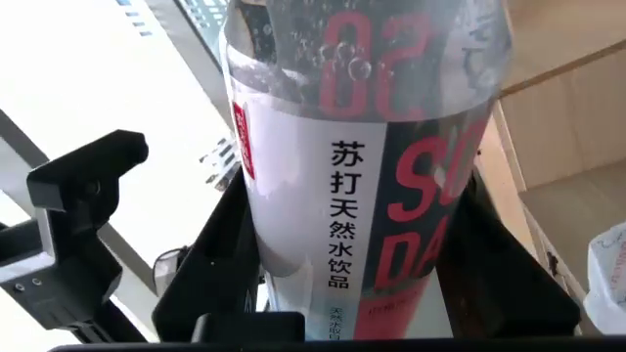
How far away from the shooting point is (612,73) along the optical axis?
605mm

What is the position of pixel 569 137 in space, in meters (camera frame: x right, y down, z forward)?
(0.551, -0.082, 0.674)

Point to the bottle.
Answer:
(362,155)

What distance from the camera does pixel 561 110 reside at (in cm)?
65.3

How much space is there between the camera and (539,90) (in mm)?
644

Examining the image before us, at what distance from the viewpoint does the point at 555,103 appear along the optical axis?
2.129 ft

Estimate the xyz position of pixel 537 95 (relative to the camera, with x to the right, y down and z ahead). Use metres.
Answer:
(0.463, -0.166, 0.649)

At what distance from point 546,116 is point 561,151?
3.64 inches

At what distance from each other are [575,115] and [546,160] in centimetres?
10.8

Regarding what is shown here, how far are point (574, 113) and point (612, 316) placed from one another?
0.423m

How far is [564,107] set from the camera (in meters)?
0.649

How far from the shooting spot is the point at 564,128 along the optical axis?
2.191 ft

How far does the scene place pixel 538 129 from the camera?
26.76 inches

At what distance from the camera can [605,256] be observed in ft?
1.350
